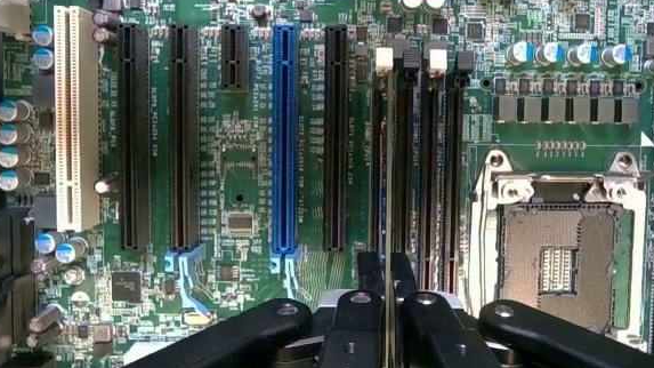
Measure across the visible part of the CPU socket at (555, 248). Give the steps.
Physical size ≈ 7.8 cm
Edges: (468, 248), (645, 249)
Size in pixels = sqrt((645 - 468)^2 + (249 - 248)^2) = 177 px
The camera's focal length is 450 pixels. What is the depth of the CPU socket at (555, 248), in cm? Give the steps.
Depth = focal length * physical size / size in pixels = 450 * 7.8 / 177 = 19.8 cm
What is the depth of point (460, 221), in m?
0.189
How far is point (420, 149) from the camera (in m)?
0.186
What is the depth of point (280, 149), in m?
0.180
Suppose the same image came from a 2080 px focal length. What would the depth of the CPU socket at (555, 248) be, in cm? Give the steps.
Depth = focal length * physical size / size in pixels = 2080 * 7.8 / 177 = 91.7 cm
